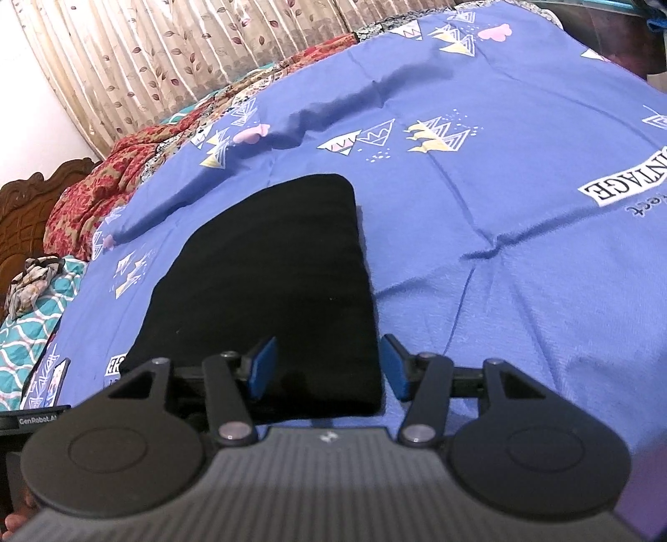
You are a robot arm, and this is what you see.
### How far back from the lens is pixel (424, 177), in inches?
14.1 inches

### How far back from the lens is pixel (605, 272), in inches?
7.1 inches

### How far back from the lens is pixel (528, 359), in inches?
6.9 inches

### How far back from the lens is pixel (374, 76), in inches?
23.0 inches

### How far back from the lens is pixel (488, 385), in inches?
3.0 inches

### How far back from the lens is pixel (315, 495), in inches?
1.7 inches

